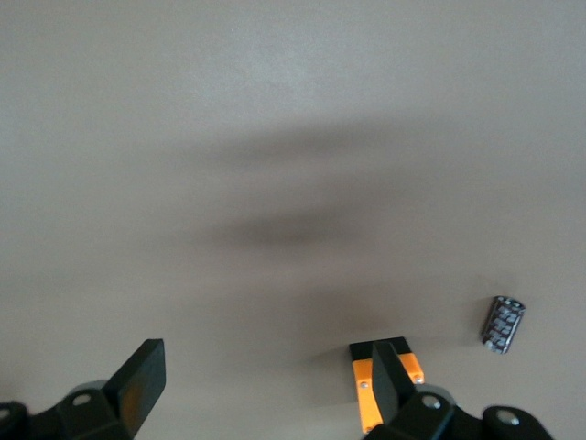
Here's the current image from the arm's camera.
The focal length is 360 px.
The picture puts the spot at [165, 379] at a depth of 6.1 in.
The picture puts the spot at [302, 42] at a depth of 13.1 in.
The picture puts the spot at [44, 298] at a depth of 16.4 in.
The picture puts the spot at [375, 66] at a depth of 13.4 in.
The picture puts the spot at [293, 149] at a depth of 14.3 in.
